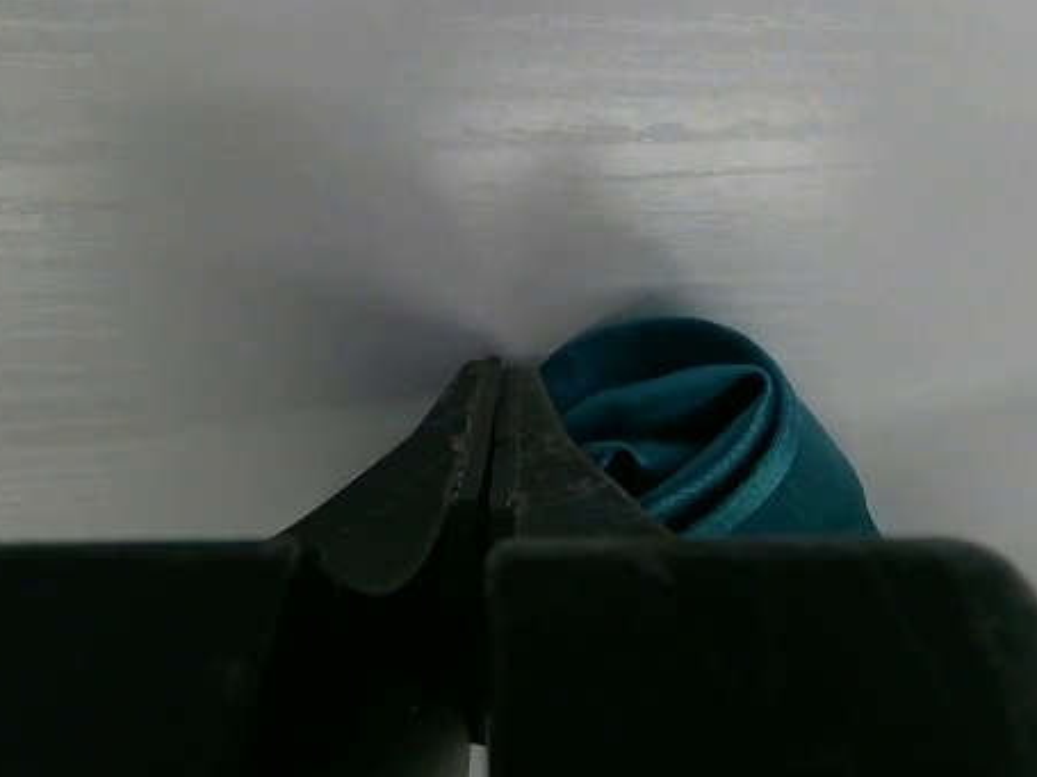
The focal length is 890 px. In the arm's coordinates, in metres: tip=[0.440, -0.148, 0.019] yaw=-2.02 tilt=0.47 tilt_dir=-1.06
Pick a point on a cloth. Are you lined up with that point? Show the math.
Cloth: at (675, 404)
Spot straight below the gripper: (496, 366)
Gap right in the image ≈ 0.030 m
Gap up in the image ≈ -0.010 m
Image right, in the arm's axes = (cos(yaw), sin(yaw)) = (cos(-2.02), sin(-2.02)) = (-0.434, -0.901)
Image up, in the arm's axes = (-sin(yaw), cos(yaw)) = (0.901, -0.434)
Move = gap right · image right + gap up · image up = 0.030 · (-0.434, -0.901) + (-0.010) · (0.901, -0.434) = (-0.022, -0.023) m
Goal = tip + move = (0.440, -0.148) + (-0.022, -0.023) = (0.418, -0.171) m
Length of the move = √((-0.022)² + (-0.023)²) = 0.032 m
Lined up (within 0.02 m)? 0.032 ≥ 0.02, so no
